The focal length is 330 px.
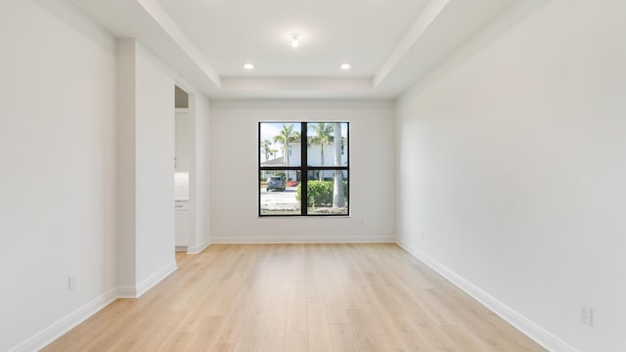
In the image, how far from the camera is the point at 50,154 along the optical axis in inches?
93.9

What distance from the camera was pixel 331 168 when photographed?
6.07 m

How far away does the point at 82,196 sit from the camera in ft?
8.93

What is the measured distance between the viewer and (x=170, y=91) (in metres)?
4.10

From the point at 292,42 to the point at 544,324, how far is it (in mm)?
3530

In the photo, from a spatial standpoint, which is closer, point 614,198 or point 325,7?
point 614,198

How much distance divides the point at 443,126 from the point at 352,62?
1.57m

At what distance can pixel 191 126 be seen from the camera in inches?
202

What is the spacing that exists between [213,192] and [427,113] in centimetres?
379

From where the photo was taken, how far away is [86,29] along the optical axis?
2.78 m

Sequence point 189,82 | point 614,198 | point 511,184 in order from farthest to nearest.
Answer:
point 189,82, point 511,184, point 614,198

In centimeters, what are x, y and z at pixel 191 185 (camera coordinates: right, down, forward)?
(-190, 15, 509)

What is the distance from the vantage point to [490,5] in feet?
8.66

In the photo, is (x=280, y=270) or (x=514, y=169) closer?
(x=514, y=169)

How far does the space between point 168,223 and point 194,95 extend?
2.16 m

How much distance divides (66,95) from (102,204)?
99cm

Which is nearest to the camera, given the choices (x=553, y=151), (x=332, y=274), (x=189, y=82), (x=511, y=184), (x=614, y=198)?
(x=614, y=198)

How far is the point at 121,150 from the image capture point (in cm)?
320

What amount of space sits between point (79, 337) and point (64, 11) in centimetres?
249

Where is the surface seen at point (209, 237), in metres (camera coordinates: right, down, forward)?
(-1.83, 1.08, 5.78)

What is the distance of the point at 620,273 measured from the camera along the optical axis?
177cm

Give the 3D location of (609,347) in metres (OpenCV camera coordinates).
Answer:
(1.66, 0.96, 1.83)

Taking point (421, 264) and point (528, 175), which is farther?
point (421, 264)
